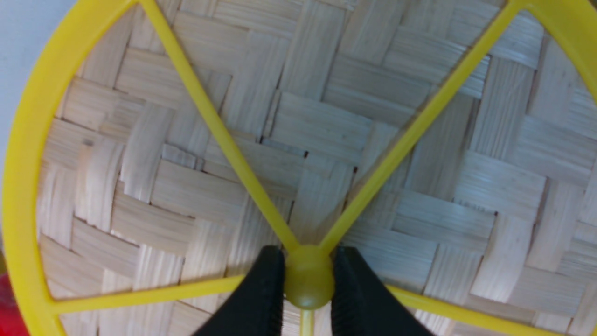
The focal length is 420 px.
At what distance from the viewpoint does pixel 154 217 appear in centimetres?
12.6

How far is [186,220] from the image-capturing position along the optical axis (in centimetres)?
12.4

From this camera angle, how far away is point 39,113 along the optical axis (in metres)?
0.134

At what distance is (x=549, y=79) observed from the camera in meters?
0.121

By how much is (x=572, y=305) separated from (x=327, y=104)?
9.3 cm

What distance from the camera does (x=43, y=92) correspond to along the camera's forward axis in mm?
133

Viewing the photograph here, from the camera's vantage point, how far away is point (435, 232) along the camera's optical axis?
12.1 centimetres

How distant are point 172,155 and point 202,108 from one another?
1.7 centimetres

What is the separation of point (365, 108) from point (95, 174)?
86 mm

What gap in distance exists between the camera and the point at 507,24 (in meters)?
0.119

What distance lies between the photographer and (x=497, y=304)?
12.4cm

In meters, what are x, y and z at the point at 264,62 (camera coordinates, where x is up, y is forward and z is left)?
(0.032, 0.123, 0.011)

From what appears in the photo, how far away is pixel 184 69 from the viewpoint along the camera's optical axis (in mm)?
125

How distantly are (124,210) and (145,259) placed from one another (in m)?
0.016

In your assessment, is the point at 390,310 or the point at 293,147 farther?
the point at 293,147

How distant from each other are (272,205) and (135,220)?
0.043 metres

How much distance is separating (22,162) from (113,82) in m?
0.040

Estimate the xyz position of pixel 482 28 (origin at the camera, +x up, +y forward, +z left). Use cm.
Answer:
(4.1, 11.9, -5.1)

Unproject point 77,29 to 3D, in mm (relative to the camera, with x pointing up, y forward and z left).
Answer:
(44, 129, 68)

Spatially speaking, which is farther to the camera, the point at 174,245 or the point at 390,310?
the point at 174,245

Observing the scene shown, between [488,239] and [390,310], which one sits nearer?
[390,310]
